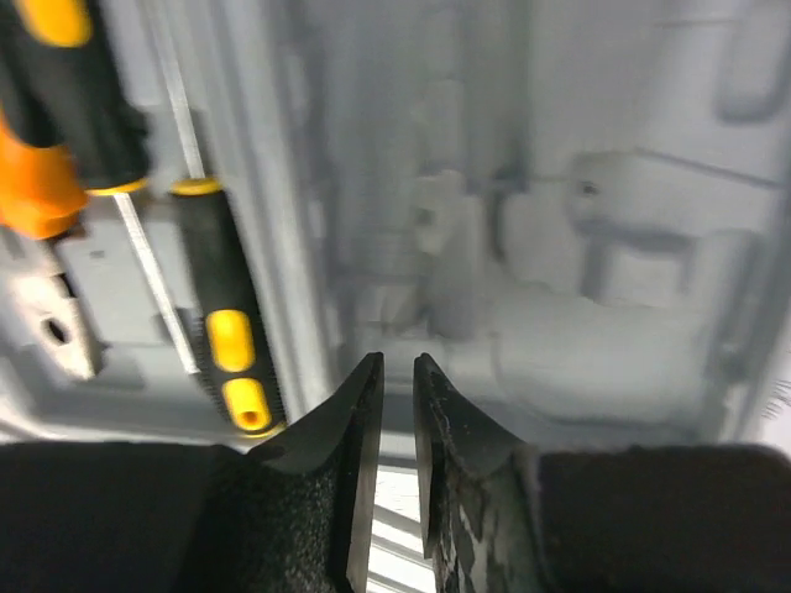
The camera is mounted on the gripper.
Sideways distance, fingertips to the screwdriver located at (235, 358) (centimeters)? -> 4.8 centimeters to the left.
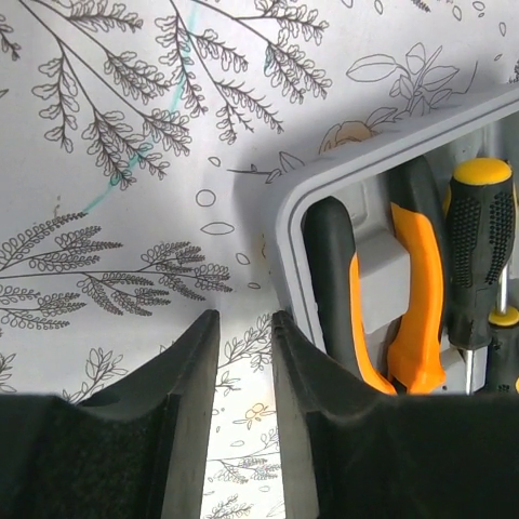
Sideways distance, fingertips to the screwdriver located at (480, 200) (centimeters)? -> 8.2 centimeters to the right.
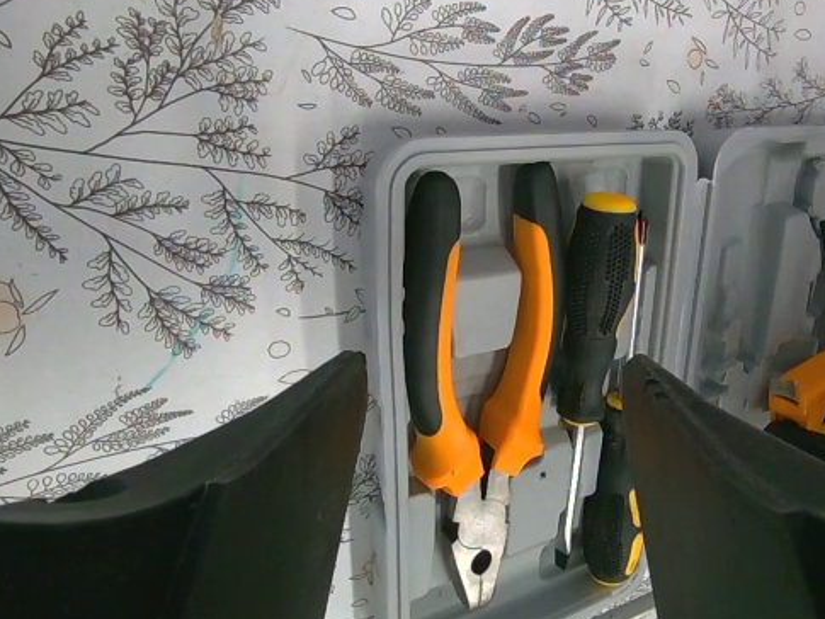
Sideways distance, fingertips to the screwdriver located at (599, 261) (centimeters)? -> 3.4 centimeters to the right.
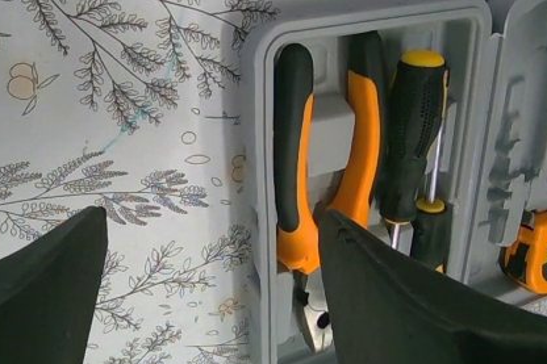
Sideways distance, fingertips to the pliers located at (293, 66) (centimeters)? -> 3.2 centimeters to the right.
